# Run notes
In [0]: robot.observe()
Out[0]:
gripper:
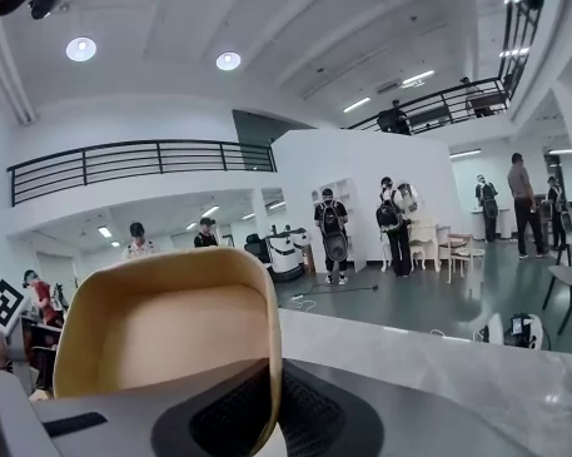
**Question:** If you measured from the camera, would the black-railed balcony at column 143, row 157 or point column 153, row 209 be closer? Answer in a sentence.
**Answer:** In the comparison between the black-railed balcony at column 143, row 157 and point column 153, row 209, the closer to the camera is the black-railed balcony at column 143, row 157.

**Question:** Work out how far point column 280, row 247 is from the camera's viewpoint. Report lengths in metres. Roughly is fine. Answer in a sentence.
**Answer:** The distance between the camera and point column 280, row 247 comes out to 4.0 m.

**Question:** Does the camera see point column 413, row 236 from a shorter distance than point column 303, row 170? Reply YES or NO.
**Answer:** YES

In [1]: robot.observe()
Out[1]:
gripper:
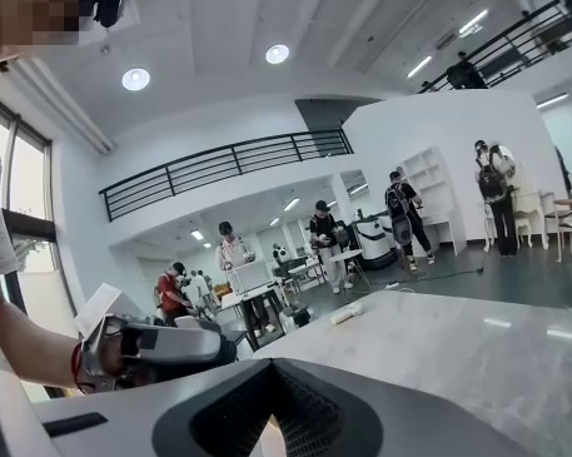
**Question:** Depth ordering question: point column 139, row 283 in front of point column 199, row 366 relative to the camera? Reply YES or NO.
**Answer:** NO

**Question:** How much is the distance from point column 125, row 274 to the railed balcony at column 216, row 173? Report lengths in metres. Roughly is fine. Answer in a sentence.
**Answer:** The vector from point column 125, row 274 to the railed balcony at column 216, row 173 has a length of 3.0 m.

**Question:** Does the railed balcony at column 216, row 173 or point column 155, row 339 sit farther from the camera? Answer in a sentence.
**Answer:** Between the railed balcony at column 216, row 173 and point column 155, row 339, the greater distance from the camera belongs to the railed balcony at column 216, row 173.

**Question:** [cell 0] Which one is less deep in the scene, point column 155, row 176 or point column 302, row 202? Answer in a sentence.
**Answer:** The nearer to the camera, of point column 155, row 176 and point column 302, row 202, is point column 155, row 176.

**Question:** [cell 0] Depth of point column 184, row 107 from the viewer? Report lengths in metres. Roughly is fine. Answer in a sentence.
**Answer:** The camera sees point column 184, row 107 at a depth of 4.1 m.

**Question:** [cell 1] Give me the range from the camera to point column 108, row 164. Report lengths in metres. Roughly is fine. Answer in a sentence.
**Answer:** Point column 108, row 164 lies at roughly 3.3 m from the camera.

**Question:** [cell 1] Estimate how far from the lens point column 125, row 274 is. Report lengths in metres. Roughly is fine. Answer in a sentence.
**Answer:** The depth of point column 125, row 274 is 3.2 m.

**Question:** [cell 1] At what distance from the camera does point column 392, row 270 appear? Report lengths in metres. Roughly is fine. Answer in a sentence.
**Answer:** Point column 392, row 270 appears at a camera distance of 3.2 m.

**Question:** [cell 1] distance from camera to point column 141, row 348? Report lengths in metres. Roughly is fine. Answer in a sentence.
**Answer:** The distance between the lens and point column 141, row 348 is 0.1 m.

